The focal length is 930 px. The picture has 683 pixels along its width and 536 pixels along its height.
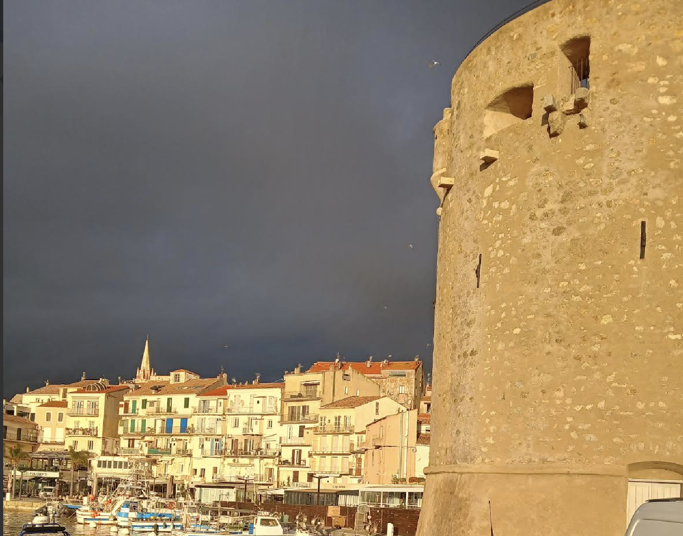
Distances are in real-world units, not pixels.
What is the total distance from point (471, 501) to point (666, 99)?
610cm

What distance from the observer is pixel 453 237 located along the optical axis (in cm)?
1492

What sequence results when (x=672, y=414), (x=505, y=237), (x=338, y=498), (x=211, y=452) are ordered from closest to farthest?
(x=672, y=414), (x=505, y=237), (x=338, y=498), (x=211, y=452)

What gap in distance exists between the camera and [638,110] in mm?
12242

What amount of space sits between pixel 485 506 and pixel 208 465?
57.7m

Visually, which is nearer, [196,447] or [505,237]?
[505,237]

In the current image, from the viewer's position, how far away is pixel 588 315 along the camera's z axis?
12109 millimetres

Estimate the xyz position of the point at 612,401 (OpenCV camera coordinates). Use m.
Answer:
(3.41, 1.68, 11.66)

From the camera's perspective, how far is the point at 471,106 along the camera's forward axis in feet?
48.4

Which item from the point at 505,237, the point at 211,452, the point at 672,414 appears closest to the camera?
the point at 672,414

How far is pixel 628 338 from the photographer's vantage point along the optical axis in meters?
11.7

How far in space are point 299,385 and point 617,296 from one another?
177 ft

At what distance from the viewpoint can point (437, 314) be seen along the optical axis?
15750 mm

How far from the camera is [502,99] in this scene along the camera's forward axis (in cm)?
1423

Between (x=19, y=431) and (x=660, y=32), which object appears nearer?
(x=660, y=32)

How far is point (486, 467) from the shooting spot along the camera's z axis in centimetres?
1298

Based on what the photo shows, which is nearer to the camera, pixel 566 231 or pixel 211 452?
pixel 566 231

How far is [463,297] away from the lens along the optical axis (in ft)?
46.9

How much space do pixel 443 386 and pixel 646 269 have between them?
4.23 meters

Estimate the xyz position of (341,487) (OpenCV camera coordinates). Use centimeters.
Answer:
(1, 1111, 4681)

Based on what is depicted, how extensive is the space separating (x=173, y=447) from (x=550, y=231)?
202 feet

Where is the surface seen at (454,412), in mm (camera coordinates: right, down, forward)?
(1733, 2218, 14211)

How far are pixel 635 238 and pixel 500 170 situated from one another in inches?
101
